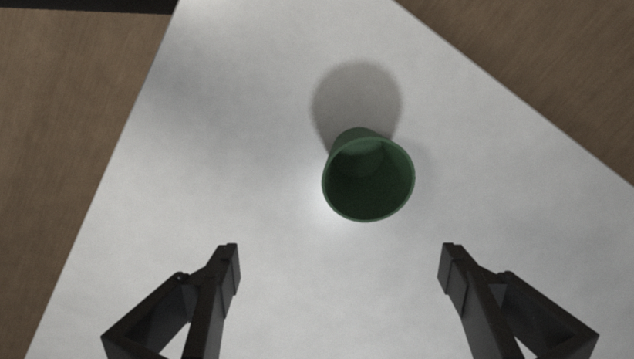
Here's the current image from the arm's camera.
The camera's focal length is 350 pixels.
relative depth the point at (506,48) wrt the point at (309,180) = 61.4 cm
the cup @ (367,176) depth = 41.8 cm
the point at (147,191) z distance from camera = 42.7 cm
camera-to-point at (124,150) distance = 40.5 cm
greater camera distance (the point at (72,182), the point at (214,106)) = The point at (72,182)
